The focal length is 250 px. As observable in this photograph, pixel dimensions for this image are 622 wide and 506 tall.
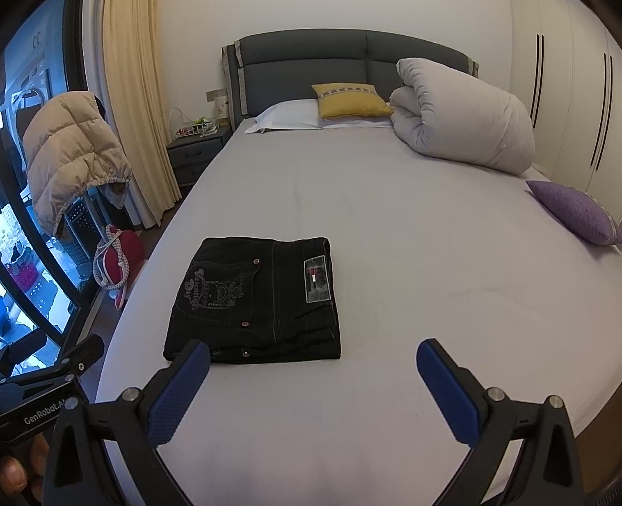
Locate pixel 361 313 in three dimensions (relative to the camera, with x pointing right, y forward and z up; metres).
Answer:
(0.077, 0.374, -0.092)

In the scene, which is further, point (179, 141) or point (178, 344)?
point (179, 141)

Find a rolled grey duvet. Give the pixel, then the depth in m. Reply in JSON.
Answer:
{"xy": [464, 118], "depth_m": 0.727}

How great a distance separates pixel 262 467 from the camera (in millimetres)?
204

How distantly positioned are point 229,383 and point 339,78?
6.288 feet

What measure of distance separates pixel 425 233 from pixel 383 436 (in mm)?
424

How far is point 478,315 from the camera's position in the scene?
1.149ft

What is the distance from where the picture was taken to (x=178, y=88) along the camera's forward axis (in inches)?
59.47

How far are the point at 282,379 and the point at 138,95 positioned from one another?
6.016ft

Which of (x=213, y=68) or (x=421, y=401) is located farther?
(x=213, y=68)

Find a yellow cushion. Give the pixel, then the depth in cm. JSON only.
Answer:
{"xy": [351, 100], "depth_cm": 124.4}

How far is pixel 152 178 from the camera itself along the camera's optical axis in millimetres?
1480

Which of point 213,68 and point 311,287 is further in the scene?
point 213,68

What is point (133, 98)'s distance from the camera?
3.609 ft

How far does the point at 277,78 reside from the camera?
1.51 metres

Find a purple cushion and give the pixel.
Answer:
(575, 212)

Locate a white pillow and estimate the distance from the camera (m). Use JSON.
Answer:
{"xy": [289, 116], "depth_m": 1.352}

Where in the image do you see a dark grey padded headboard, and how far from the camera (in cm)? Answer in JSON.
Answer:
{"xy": [353, 60], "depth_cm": 142.0}

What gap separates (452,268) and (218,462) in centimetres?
49.9

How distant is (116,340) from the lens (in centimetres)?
32.8

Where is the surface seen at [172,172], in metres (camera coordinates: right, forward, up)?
(-1.044, 1.641, 0.615)

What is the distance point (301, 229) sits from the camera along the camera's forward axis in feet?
1.80
